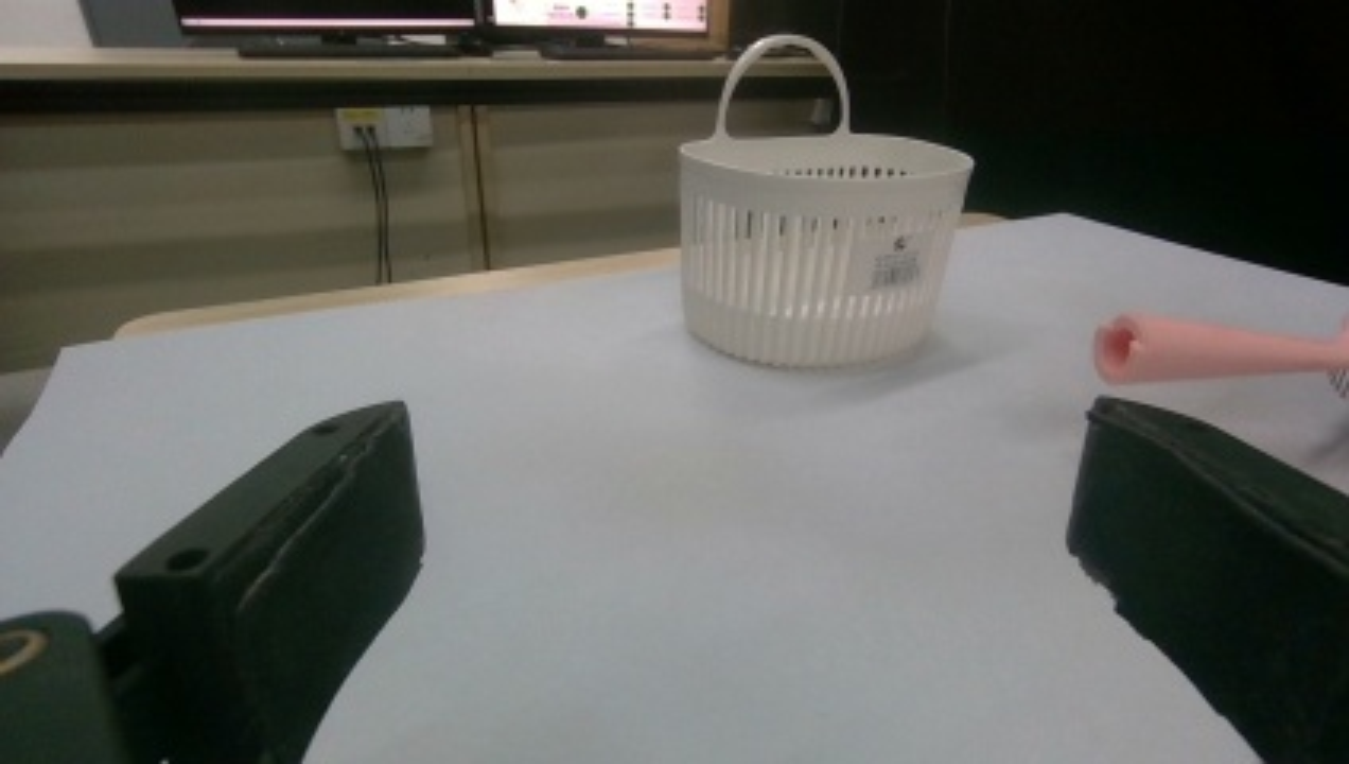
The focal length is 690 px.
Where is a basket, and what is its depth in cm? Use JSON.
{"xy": [816, 214], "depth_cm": 31.5}
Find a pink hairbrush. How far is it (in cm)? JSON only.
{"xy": [1153, 348], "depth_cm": 26.2}
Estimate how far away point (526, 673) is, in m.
0.19
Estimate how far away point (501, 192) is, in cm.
149.7
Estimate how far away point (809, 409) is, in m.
0.33
